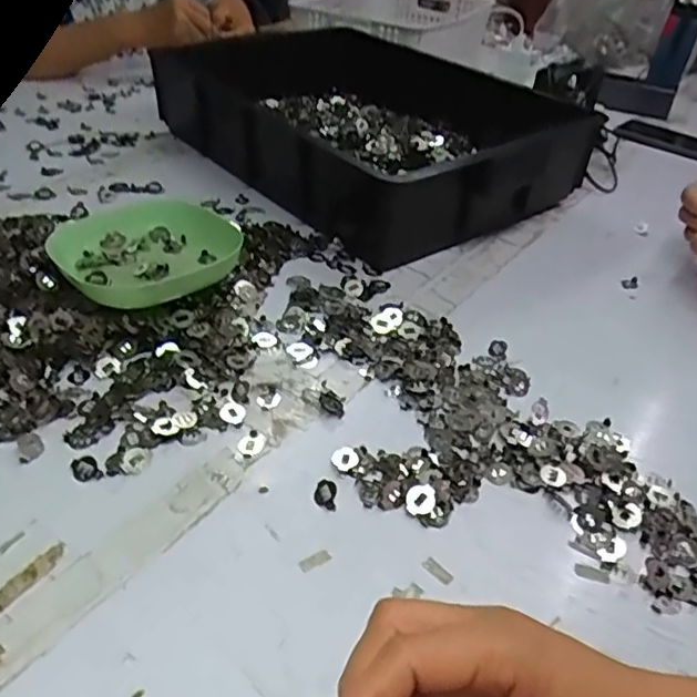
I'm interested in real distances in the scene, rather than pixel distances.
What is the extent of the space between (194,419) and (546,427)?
252 mm

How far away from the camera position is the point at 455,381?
506 mm

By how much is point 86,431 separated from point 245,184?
0.424 metres

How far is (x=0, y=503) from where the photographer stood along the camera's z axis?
390 mm

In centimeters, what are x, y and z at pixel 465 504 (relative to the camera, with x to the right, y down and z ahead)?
(7.5, 10.0, 41.2)

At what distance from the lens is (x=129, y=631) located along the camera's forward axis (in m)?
0.332

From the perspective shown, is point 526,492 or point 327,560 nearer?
point 327,560

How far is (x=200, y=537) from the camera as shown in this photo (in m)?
0.381

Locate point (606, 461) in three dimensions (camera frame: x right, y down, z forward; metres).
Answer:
(0.178, 0.078, 0.445)

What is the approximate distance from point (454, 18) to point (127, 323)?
3.621 feet

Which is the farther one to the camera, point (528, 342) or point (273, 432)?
point (528, 342)

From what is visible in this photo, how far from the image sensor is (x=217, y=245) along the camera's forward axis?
582 mm

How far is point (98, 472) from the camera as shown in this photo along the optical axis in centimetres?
41.1

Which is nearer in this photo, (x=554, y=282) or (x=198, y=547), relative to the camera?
(x=198, y=547)

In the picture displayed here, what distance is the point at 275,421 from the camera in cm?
46.2

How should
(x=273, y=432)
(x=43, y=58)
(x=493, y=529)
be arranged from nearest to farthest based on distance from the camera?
(x=493, y=529), (x=273, y=432), (x=43, y=58)

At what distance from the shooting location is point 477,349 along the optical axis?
21.33 inches

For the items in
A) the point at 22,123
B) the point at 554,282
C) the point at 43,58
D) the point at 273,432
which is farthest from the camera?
the point at 43,58

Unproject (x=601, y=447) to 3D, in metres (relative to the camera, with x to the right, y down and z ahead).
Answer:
(0.178, 0.069, 0.454)

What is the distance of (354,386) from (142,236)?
0.822 feet

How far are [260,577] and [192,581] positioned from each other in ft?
0.124

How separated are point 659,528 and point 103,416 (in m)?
0.374

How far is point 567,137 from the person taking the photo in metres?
0.770
